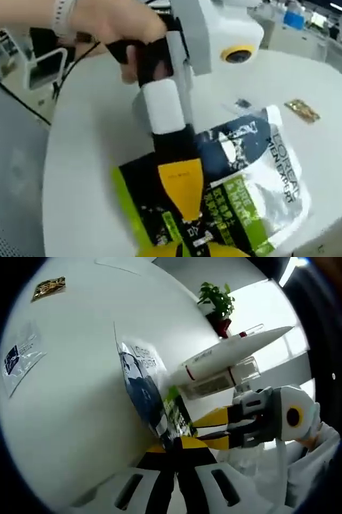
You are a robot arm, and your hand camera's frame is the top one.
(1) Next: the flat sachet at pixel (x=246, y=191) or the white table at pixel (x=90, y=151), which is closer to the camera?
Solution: flat sachet
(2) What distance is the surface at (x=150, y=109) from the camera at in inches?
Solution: 4.4
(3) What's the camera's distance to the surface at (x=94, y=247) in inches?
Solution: 4.8
